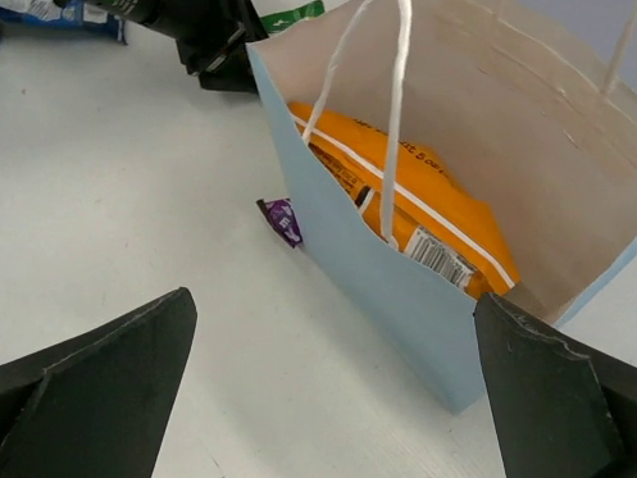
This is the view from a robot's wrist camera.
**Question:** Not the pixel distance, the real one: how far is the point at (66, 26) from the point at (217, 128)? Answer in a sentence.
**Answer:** It comes to 0.243 meters.

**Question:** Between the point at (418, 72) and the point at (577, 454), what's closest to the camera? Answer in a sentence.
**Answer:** It looks like the point at (577, 454) is nearer.

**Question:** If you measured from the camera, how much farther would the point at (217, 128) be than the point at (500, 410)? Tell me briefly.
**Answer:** About 0.460 meters.

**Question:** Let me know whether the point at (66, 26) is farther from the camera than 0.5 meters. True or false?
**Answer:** True

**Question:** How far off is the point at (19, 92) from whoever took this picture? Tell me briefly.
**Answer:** Estimated at 0.638 meters.

